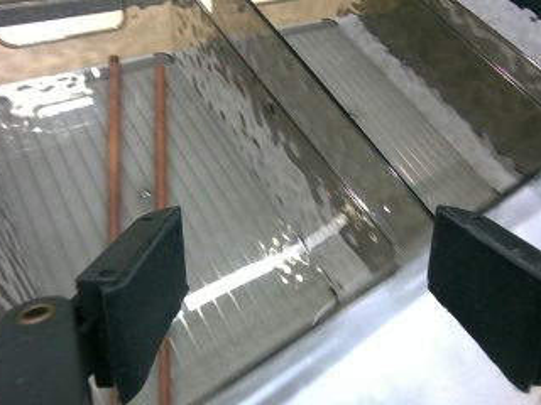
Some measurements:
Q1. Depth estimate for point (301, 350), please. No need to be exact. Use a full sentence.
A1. Point (301, 350) sits 0.21 m from the camera.

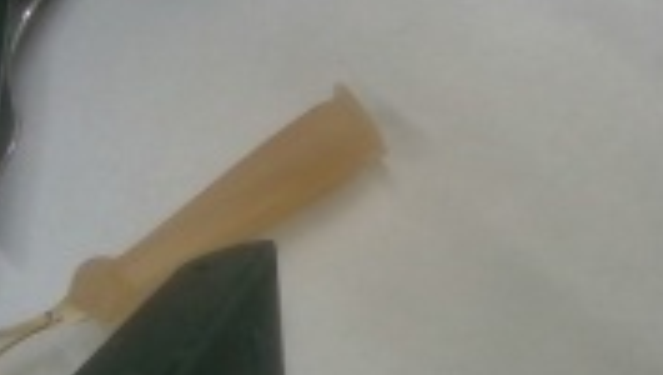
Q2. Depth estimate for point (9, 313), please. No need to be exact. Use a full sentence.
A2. Point (9, 313) sits 0.21 m from the camera.

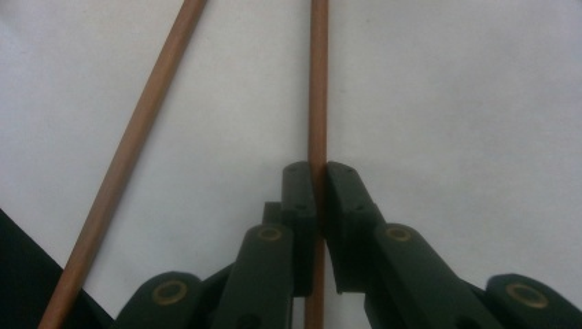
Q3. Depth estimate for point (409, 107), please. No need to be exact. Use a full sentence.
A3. Point (409, 107) sits 0.11 m from the camera.

